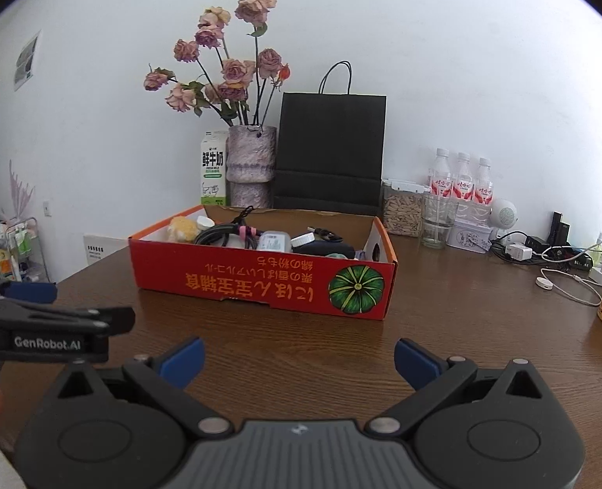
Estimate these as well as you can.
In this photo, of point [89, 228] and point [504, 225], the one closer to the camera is point [504, 225].
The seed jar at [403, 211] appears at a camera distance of 0.664 m.
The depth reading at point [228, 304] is 0.338 m.
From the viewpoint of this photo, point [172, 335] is 0.271 m away.
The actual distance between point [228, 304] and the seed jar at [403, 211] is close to 0.488 m.
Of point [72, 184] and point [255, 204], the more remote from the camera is point [72, 184].
